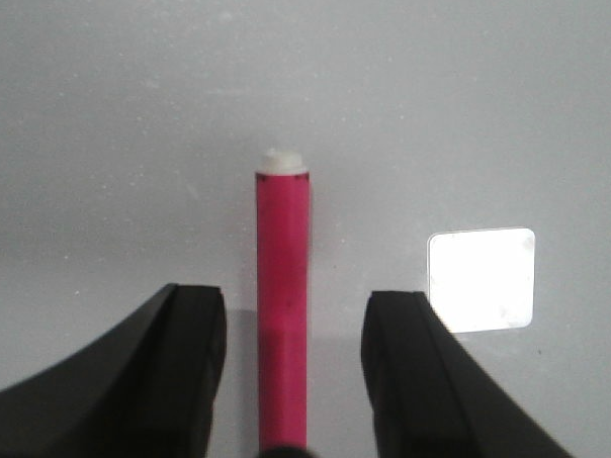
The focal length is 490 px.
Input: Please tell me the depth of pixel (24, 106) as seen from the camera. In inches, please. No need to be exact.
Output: 6 inches
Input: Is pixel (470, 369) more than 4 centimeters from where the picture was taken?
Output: yep
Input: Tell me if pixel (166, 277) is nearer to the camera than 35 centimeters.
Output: yep
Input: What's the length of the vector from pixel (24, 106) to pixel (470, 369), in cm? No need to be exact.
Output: 14 centimeters
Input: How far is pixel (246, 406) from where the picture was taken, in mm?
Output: 166 millimeters
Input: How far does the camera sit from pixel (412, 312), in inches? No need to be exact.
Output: 4 inches
